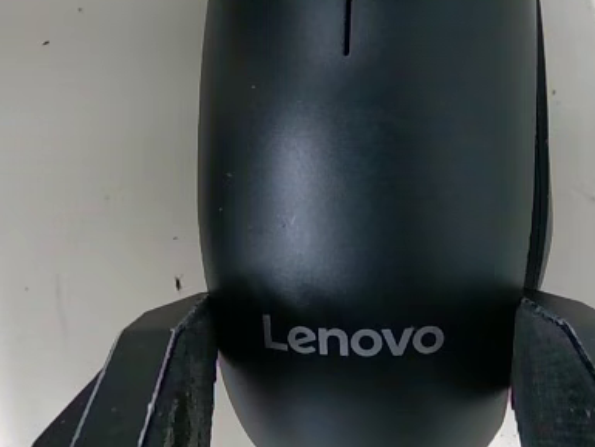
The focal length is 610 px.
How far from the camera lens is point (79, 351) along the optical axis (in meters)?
0.13

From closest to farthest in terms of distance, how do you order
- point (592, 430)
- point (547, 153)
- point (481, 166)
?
1. point (592, 430)
2. point (481, 166)
3. point (547, 153)

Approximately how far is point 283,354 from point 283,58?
0.141ft

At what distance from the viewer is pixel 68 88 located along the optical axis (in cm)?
13.1

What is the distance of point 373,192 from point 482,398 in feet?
0.12

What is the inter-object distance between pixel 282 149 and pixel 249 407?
0.135 feet

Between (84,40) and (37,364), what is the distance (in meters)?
0.07

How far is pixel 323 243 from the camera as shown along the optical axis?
85 millimetres

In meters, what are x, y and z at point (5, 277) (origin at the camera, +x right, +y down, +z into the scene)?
(-0.065, 0.012, 0.132)

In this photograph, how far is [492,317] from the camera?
0.09 metres

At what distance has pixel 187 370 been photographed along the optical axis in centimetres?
7.7

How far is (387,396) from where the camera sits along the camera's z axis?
85 millimetres

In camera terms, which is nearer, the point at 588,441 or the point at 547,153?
the point at 588,441

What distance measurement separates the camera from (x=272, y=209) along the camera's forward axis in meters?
0.09

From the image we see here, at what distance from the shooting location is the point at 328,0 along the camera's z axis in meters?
0.09

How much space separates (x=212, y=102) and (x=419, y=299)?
0.04 meters

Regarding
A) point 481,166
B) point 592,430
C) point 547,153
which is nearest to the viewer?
point 592,430

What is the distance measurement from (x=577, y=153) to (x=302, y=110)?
0.195ft

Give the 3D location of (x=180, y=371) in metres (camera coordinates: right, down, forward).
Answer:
(-0.015, 0.018, 0.073)

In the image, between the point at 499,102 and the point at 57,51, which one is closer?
the point at 499,102

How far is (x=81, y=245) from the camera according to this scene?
0.13m

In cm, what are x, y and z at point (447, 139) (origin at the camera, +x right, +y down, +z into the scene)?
(2.1, -1.2, 8.6)

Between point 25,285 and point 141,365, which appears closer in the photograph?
point 141,365
